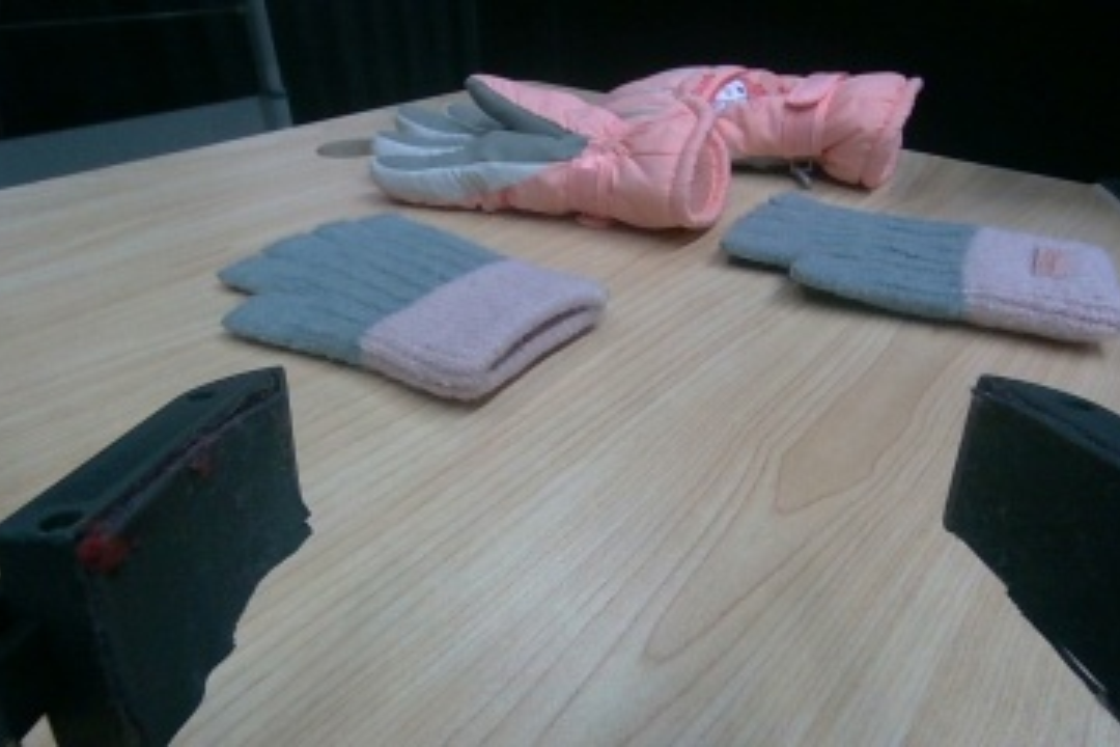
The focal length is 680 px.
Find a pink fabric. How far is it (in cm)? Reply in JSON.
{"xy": [829, 116], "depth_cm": 38.1}
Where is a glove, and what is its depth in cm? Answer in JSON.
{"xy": [567, 163], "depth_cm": 33.4}
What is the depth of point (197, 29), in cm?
143.6
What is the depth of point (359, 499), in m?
0.185
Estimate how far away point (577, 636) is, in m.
0.149
